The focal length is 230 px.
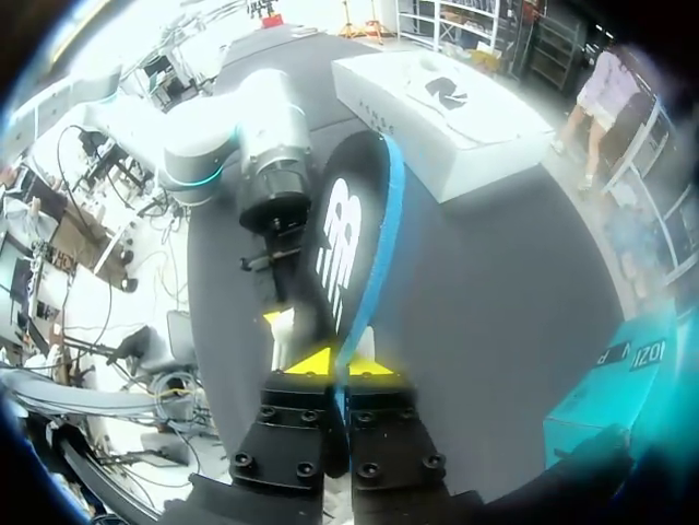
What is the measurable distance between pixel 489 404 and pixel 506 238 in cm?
21.9

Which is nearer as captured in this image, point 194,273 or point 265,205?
point 265,205

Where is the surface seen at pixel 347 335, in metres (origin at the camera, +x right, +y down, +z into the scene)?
(0.002, 0.029, 0.093)

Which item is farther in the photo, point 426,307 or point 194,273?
point 194,273

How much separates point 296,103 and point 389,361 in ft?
1.125

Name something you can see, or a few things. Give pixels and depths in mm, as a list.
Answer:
- insole (351, 230): 99 mm

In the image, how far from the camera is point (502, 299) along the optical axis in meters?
0.235

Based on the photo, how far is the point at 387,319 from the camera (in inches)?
9.79

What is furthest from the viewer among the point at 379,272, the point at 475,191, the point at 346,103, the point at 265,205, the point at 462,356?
the point at 346,103

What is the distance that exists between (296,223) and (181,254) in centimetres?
148.3

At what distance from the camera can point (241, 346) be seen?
25.7 cm

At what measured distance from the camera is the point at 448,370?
217 mm

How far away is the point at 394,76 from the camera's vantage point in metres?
0.408

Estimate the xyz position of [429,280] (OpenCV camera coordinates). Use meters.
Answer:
(0.103, 0.018, 0.259)

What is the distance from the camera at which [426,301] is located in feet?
0.821

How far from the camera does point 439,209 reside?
29.3cm

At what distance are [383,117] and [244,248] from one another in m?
0.298

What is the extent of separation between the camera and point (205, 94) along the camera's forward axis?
2.016m
